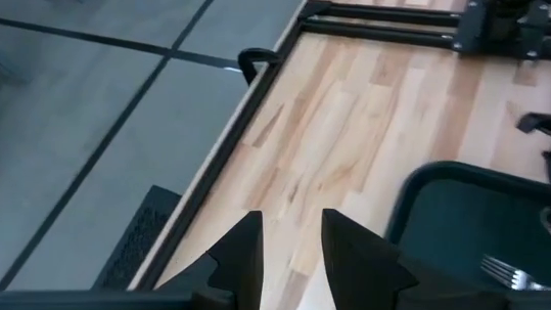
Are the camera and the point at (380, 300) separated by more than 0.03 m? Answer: Yes
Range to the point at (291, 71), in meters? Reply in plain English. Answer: From the viewpoint of this photo, the point at (291, 71) is 0.696 m away.
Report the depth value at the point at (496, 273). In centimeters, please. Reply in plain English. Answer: The point at (496, 273) appears at a camera distance of 42.4 cm.
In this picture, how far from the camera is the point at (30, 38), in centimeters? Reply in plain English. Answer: The distance between the lens and the point at (30, 38) is 250.4 cm.
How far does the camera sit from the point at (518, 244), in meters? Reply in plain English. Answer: The point at (518, 244) is at a depth of 0.436 m.
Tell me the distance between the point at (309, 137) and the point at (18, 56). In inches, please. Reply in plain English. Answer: The point at (309, 137) and the point at (18, 56) sit about 109.1 in from each other.
